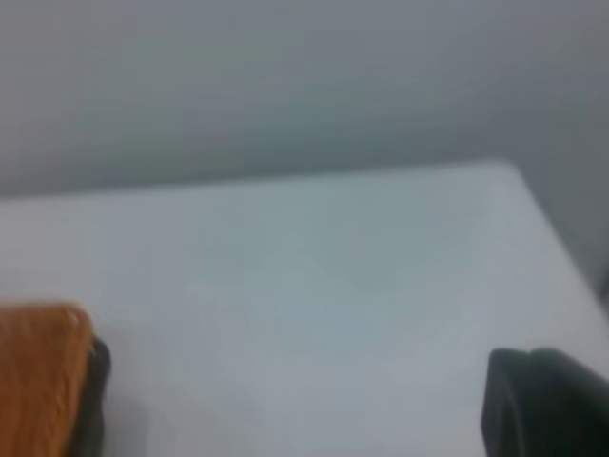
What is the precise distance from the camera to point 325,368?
1.634 feet

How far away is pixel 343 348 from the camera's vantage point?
1.682ft

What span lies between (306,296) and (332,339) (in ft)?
0.183

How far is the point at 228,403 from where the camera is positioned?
47.7 cm

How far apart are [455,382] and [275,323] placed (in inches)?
6.50

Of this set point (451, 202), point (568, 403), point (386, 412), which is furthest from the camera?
point (451, 202)

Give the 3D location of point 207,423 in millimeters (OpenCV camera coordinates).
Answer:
(-73, 151, 464)

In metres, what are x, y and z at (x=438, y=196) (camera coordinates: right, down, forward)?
(0.158, -0.042, 0.661)

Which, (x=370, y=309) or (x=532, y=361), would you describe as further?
(x=370, y=309)

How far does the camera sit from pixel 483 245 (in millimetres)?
605

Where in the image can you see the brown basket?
[38, 376]

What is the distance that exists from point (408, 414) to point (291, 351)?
11.3 cm

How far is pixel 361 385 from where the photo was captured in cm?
48.5

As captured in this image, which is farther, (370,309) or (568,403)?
(370,309)

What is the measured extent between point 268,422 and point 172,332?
0.423ft

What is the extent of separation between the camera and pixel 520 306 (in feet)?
1.786

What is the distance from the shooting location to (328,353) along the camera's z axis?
20.03 inches

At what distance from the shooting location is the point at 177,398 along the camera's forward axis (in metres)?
0.481
